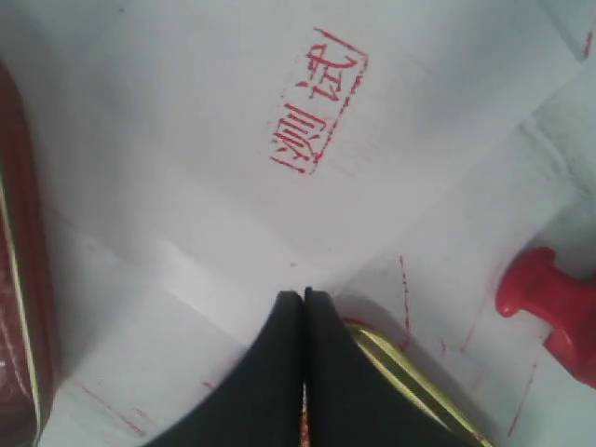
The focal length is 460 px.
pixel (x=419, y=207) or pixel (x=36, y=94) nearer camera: Pixel (x=36, y=94)
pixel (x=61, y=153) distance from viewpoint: 0.130 metres
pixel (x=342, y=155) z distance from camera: 0.144 metres
